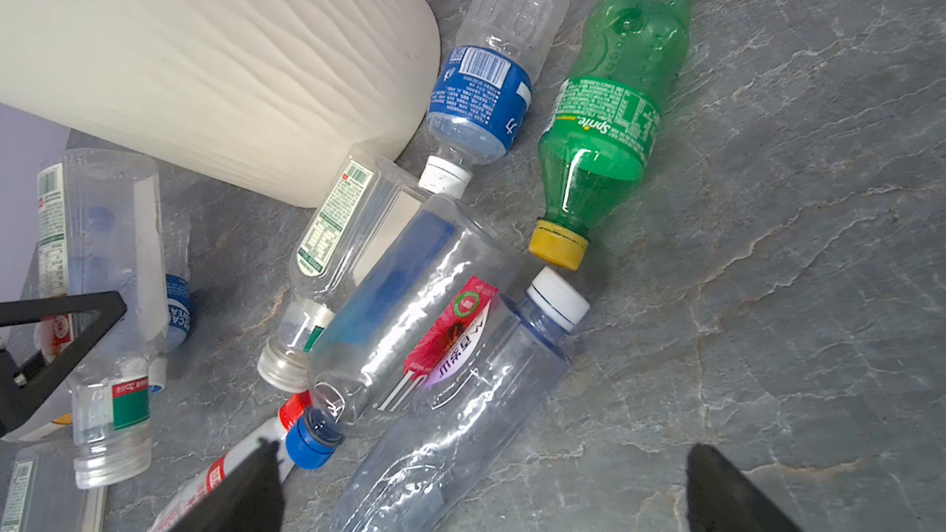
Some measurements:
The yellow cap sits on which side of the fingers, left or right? Right, that's it.
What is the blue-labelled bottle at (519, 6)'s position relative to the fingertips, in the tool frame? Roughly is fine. The fingertips need to go 3 cm to the right, 6 cm up and 26 cm forward.
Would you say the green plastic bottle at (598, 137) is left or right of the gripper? The answer is right.
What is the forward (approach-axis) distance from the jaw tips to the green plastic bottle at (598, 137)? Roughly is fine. That'd be 17 cm.
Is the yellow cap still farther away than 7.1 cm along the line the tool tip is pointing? yep
